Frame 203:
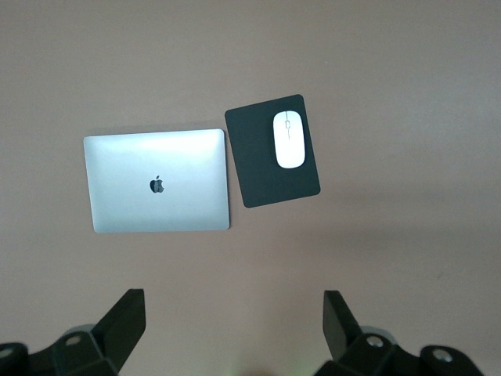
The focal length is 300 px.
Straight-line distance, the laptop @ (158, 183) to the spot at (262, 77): 309 mm.
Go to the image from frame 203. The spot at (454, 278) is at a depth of 644 mm.
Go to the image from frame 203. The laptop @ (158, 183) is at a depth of 647 mm.
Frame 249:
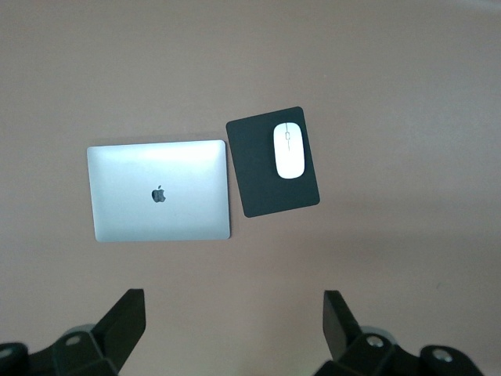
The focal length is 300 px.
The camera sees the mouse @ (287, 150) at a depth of 611 mm.
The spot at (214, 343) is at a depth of 694 mm.
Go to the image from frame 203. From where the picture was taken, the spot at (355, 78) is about 603 mm away.
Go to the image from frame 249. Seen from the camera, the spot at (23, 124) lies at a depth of 668 mm.
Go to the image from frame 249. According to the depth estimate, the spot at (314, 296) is 668 mm from the camera.
